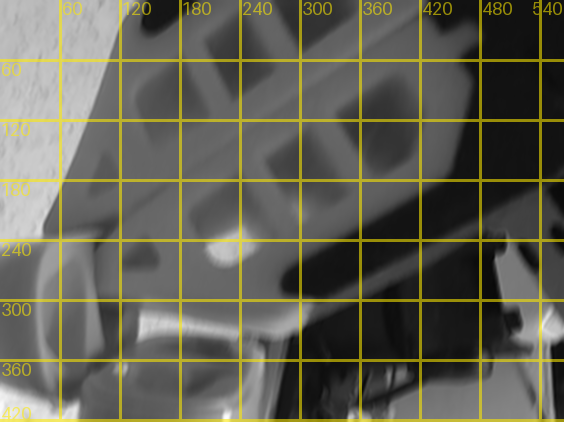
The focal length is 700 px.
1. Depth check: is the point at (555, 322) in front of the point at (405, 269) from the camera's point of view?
no
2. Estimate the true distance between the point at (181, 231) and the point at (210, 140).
0.013 m
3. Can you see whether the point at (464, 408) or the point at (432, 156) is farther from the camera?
the point at (464, 408)
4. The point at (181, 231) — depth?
0.095 m
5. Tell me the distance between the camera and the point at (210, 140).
0.095 m
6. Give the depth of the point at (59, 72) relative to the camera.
0.382 m
